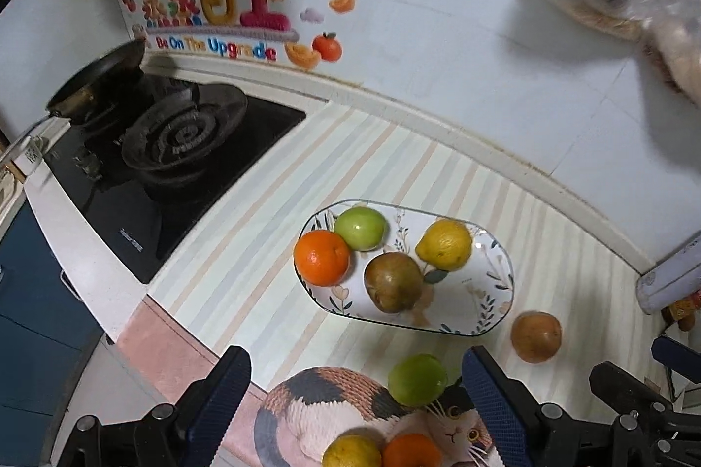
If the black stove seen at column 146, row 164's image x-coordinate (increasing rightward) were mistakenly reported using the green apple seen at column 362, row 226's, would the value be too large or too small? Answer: too large
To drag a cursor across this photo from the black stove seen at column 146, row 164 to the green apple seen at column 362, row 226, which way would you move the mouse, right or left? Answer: right
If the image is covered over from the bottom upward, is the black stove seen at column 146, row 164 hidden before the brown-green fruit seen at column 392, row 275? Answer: no
